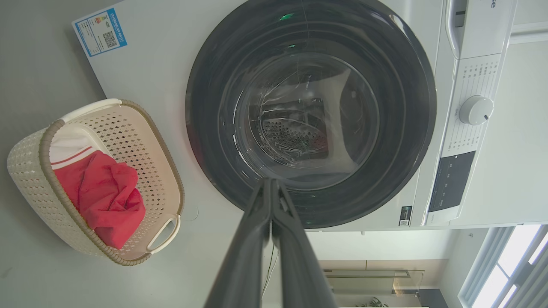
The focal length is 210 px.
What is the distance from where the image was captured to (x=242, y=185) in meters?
0.451

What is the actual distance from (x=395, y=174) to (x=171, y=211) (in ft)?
1.429

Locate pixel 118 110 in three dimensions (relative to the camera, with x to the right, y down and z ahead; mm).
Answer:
(-244, -65, 326)

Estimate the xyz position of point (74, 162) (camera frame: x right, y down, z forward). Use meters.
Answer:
(-0.316, 0.017, 0.323)

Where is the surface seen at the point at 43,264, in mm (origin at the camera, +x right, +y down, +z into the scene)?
(-404, 198, 344)

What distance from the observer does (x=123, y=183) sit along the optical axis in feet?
1.110

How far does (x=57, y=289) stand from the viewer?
1.183 feet

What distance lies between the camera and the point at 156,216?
0.413 meters

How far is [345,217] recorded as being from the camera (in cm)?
42.1

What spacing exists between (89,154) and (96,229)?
0.134 m

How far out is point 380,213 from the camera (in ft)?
1.411

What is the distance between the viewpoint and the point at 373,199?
0.404 metres

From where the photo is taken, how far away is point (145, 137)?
1.202ft

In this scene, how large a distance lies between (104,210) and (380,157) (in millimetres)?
453

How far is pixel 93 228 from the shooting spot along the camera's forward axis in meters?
0.275
